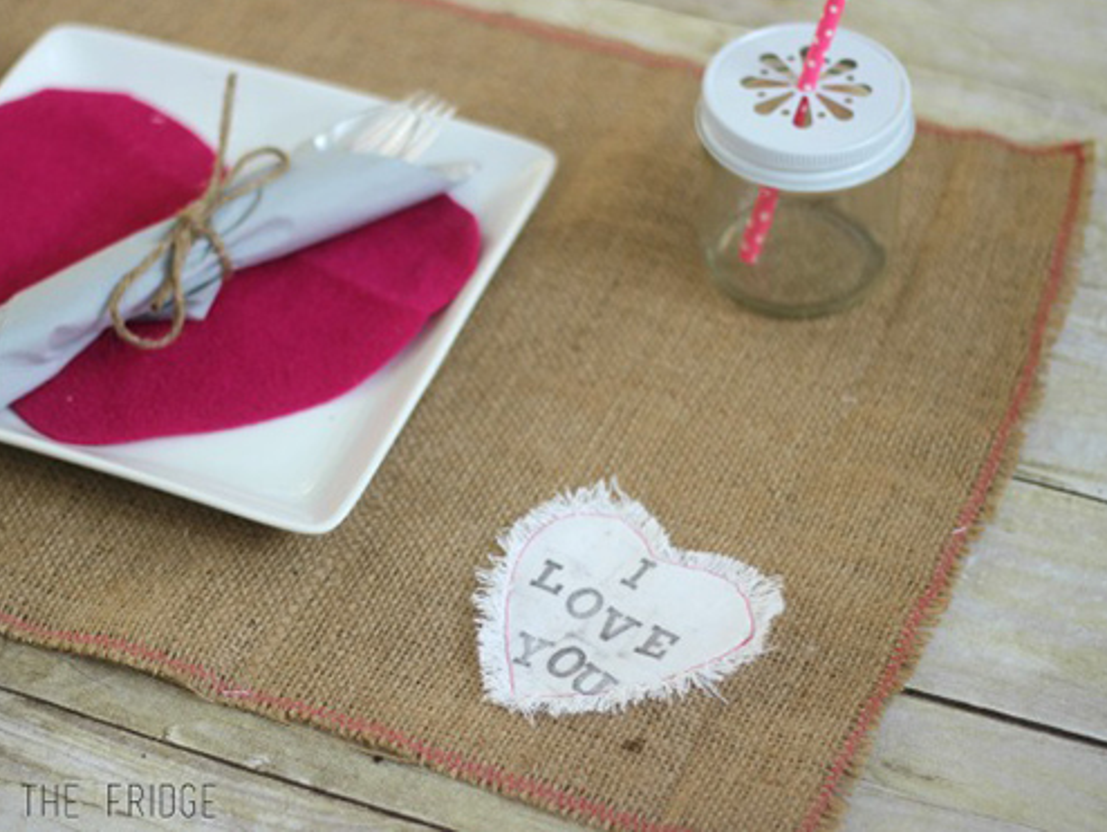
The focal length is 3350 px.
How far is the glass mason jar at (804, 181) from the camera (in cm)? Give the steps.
Endpoints: (804, 22), (804, 319)
Real size ~ 10.1 cm
Size in the image = 319 - 22 = 297 px
Distance = focal length * real size / size in the image = 3350 * 10.1 / 297 = 113.9 cm
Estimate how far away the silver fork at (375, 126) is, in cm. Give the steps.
Endpoints: (298, 152), (454, 110)
Real size ~ 5.7 cm
Size in the image = sqrt((454 - 298)**2 + (152 - 110)**2) = 162 px
Distance = focal length * real size / size in the image = 3350 * 5.7 / 162 = 117.9 cm
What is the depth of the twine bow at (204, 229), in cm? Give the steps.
Endpoints: (237, 75), (107, 320)
Real size ~ 9.4 cm
Size in the image = sqrt((237 - 107)**2 + (320 - 75)**2) = 277 px
Distance = focal length * real size / size in the image = 3350 * 9.4 / 277 = 113.7 cm
